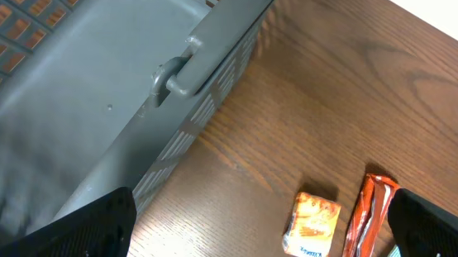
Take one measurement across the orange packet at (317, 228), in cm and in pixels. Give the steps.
True size ~ 5.3 cm
Opposite edges: (291, 222), (333, 233)
Apparent size = sqrt((333 - 291)**2 + (233 - 222)**2) = 43 px
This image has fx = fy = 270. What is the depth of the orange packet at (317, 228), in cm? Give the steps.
Distance from the camera = focal length * true size / apparent size = 270 * 5.3 / 43 = 33.3 cm
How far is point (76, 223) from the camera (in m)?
0.07
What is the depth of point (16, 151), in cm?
30.0
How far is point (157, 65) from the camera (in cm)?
33.9
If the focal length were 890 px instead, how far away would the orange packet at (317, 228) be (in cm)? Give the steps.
Distance from the camera = focal length * true size / apparent size = 890 * 5.3 / 43 = 109.7 cm
